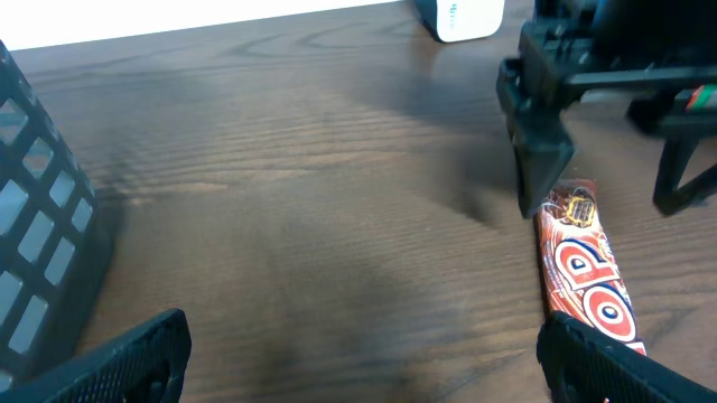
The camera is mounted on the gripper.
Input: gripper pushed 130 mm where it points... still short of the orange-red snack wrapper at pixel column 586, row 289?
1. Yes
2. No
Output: 2.
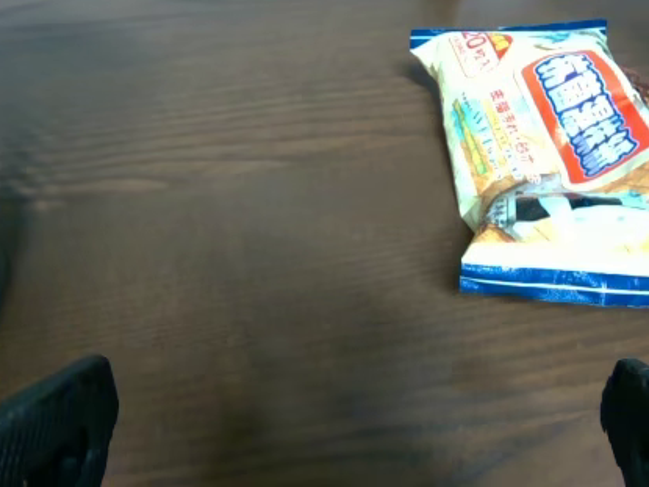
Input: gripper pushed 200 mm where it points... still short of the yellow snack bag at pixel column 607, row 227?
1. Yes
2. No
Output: 2.
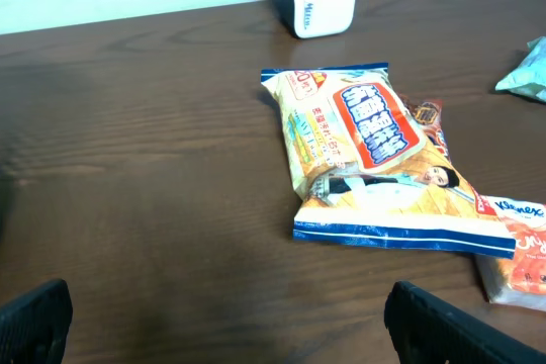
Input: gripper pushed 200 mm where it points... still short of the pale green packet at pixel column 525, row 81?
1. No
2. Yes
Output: 2.
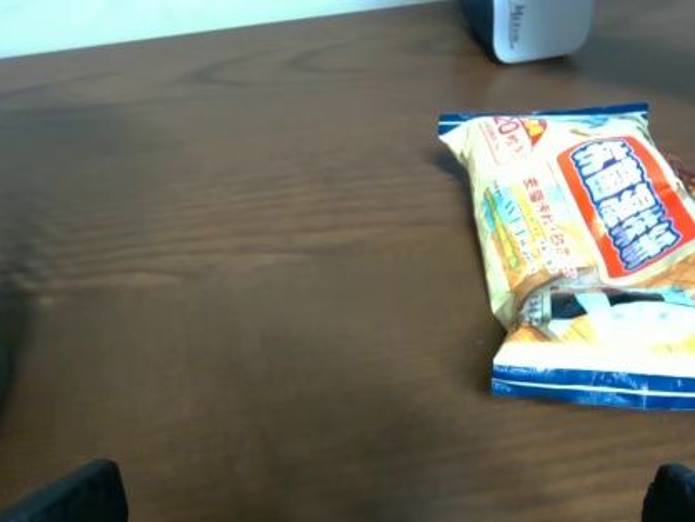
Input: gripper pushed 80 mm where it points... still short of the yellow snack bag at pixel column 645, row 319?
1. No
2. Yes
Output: 2.
